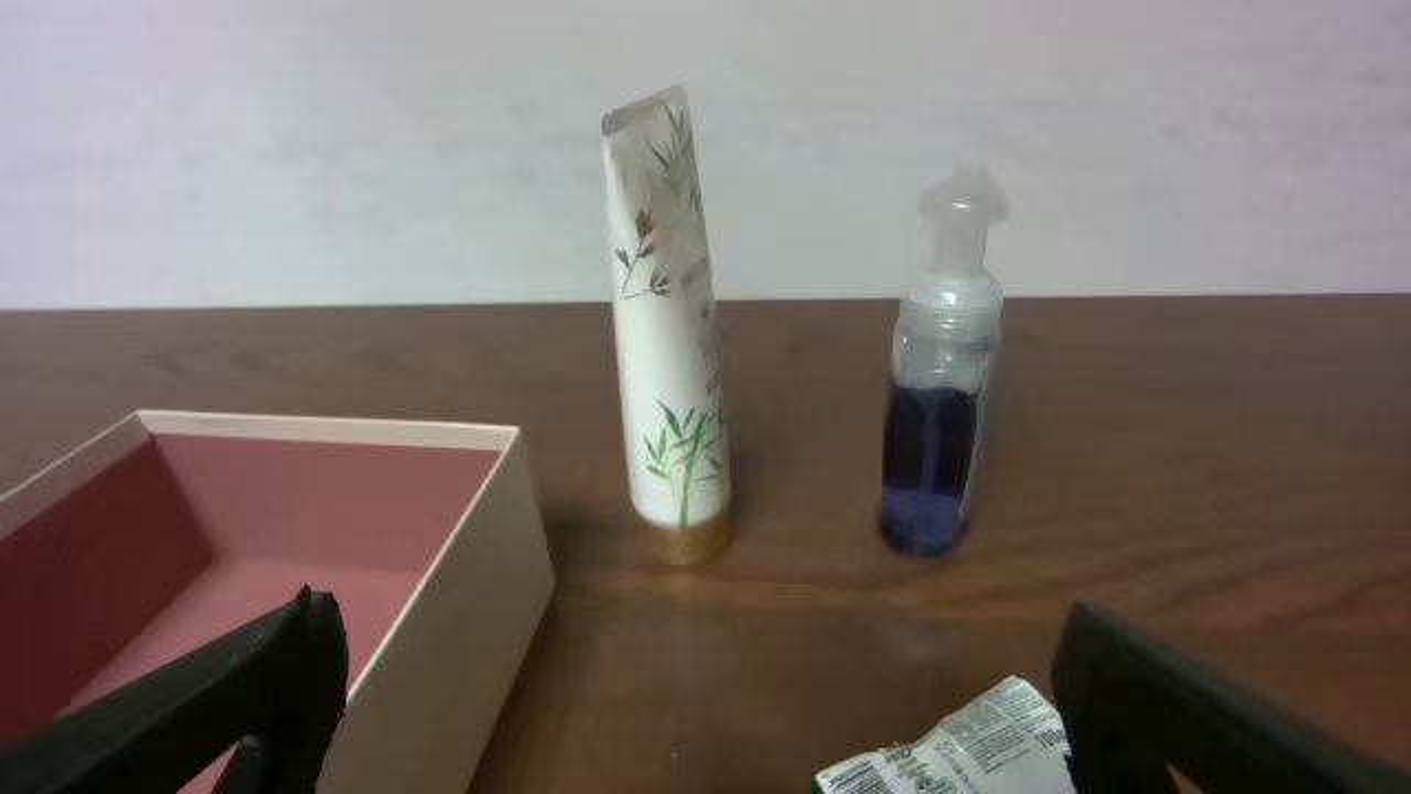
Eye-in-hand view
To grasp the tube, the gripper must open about 41 mm.
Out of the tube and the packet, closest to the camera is the packet.
